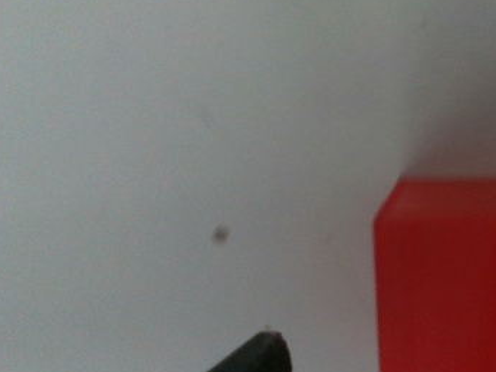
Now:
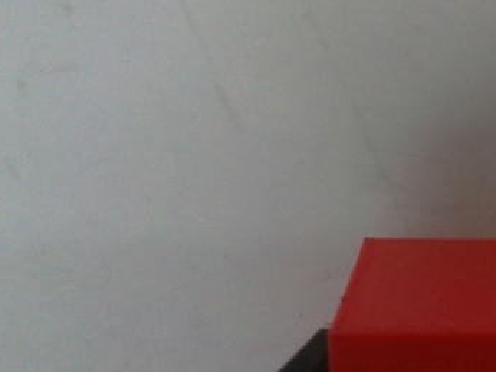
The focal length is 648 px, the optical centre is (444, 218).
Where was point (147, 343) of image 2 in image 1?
out of view
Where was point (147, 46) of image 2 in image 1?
out of view
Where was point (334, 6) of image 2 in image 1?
out of view
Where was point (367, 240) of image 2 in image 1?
moved
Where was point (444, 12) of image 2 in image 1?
out of view
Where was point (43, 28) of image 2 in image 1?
out of view
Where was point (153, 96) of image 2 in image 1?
out of view
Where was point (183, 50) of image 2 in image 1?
out of view
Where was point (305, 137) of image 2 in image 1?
out of view
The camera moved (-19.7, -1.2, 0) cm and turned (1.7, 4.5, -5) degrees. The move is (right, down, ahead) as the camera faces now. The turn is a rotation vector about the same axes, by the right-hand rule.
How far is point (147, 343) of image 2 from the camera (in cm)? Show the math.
Same point in image 1: out of view, so can't triangulate
Estimated depth ≈ 15.0 cm
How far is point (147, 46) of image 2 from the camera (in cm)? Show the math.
Same point in image 1: out of view, so can't triangulate
Estimated depth ≈ 14.0 cm
